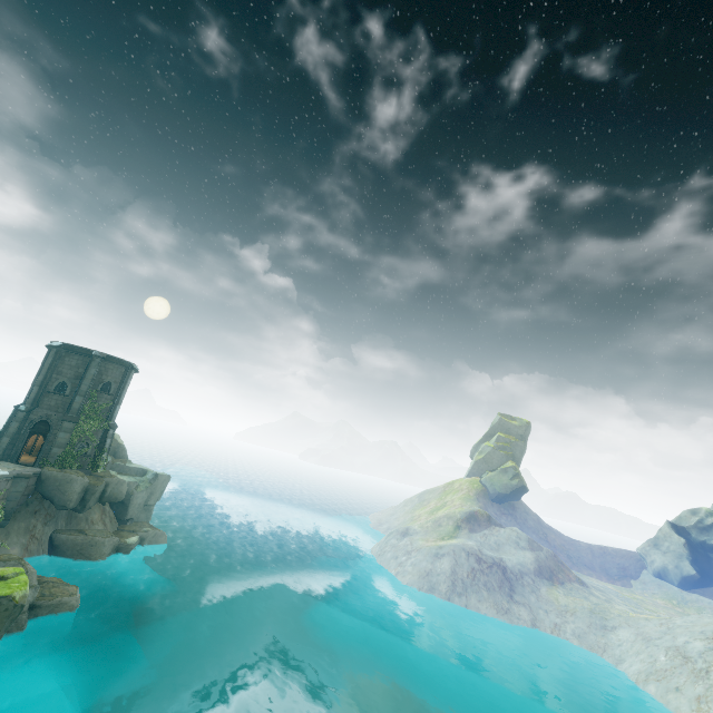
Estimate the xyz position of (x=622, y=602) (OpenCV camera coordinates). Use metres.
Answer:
(29.74, 27.50, 39.91)

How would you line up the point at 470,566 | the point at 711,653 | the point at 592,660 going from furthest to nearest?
the point at 470,566
the point at 592,660
the point at 711,653

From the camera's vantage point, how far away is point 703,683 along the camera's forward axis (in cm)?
2372

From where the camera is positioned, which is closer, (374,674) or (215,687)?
(215,687)

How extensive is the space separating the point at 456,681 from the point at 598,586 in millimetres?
29452

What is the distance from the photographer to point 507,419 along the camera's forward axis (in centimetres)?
7100

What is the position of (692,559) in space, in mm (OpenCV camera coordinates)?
(43929, 26591, 46625)

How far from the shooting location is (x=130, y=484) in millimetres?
33188

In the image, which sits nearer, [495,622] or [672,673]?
[672,673]

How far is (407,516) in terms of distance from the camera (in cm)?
6419

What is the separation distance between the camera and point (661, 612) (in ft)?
129

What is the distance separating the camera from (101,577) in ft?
88.6

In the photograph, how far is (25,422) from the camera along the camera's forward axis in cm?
2816

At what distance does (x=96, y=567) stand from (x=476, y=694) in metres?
29.0

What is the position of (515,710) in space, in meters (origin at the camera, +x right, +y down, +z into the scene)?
(10.92, 24.32, 24.52)

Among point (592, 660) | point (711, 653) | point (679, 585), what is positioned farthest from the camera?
point (679, 585)

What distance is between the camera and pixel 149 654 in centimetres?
2602

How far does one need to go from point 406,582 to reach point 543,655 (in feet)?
41.9

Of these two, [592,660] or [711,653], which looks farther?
[592,660]

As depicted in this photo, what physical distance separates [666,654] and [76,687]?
127ft

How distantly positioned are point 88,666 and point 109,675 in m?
1.71

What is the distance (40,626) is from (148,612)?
579 inches

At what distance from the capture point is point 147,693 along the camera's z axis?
21812 mm
